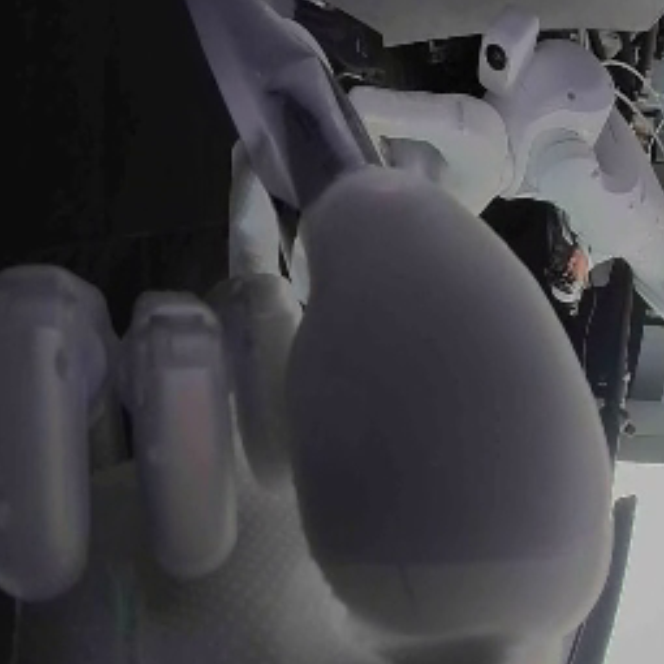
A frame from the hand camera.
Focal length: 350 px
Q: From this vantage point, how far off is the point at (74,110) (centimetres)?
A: 41.1 cm
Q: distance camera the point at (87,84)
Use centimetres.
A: 41.8 cm
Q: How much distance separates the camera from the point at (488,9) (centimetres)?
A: 45.6 cm
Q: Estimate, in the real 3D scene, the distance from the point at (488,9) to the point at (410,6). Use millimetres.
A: 140 mm
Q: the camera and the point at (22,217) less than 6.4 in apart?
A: no
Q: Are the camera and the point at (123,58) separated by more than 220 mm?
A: yes
